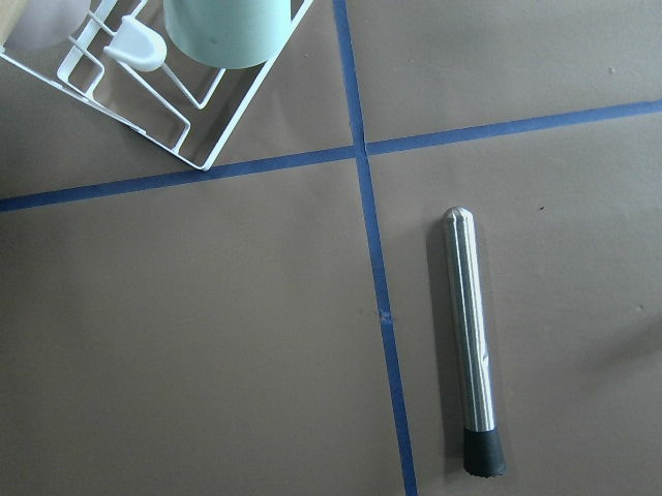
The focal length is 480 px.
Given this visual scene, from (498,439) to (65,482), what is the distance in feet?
1.126

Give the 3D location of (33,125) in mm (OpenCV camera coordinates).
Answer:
(-230, -97, 370)

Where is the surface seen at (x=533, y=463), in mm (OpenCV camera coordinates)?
(164, 173, 390)

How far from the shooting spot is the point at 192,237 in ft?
1.234

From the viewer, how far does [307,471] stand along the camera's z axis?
0.387 metres

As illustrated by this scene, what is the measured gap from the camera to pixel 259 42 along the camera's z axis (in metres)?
0.270

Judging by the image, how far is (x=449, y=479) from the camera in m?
0.389

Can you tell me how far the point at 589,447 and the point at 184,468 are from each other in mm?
328

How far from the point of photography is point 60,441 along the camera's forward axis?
15.00 inches

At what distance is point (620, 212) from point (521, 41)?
15.5 cm

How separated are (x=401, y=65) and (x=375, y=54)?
22mm

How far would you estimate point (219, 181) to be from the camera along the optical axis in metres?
0.375

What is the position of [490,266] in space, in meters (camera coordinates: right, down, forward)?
(0.126, 0.012, 0.382)

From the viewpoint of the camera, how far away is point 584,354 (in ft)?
1.268

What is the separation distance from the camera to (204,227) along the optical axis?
0.376 metres

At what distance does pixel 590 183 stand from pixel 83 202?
0.398 metres

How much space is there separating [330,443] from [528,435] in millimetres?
160

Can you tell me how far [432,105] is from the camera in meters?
0.375
